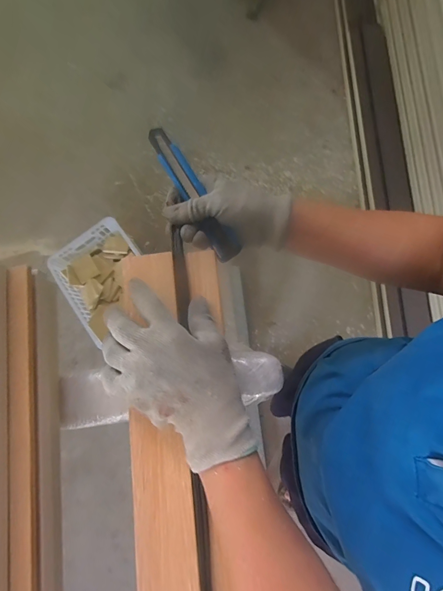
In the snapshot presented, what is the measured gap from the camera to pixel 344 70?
4.567ft

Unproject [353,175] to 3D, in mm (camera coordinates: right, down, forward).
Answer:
(577, -525, 1377)

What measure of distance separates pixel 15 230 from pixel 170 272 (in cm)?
147.1

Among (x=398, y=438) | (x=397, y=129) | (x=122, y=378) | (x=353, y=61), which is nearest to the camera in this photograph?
(x=398, y=438)

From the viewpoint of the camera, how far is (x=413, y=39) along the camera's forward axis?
110.5 cm

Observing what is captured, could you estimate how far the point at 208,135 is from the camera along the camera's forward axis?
1.44 m

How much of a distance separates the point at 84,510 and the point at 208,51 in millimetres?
2083

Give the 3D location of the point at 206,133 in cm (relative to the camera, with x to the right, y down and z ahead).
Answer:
(-6.7, -73.9, 144.1)

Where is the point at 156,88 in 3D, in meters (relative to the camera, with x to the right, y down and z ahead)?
(-0.309, -0.981, 1.499)

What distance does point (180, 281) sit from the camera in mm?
331

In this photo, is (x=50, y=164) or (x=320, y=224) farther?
(x=50, y=164)

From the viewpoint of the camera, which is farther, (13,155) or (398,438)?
(13,155)

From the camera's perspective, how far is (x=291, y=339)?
125.9 centimetres

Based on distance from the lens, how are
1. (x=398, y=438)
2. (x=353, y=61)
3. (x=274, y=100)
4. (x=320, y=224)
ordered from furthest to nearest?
(x=274, y=100), (x=353, y=61), (x=320, y=224), (x=398, y=438)

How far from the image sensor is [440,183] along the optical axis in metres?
1.19

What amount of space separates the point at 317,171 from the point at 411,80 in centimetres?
43.0

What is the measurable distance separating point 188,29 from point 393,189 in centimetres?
127.6

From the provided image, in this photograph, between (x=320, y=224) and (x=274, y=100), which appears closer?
(x=320, y=224)

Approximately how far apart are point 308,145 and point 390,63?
0.40 metres

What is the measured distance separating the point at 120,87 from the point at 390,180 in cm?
129.5

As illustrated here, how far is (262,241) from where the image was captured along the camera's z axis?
1.135ft

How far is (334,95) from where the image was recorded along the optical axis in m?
1.45

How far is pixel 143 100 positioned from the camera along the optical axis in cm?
149.4
